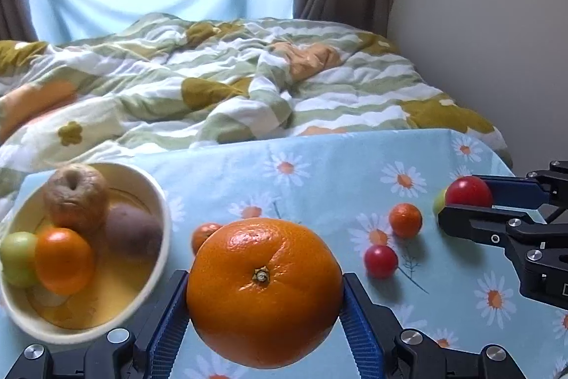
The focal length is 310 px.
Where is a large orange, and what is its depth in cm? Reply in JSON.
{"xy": [263, 295], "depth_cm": 9.2}
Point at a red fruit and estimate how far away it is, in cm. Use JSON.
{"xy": [382, 262], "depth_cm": 25.5}
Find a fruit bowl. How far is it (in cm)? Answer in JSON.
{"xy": [132, 284], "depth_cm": 24.8}
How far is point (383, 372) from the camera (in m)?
0.067
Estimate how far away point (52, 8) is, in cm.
98.9
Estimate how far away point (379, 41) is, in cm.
102.8
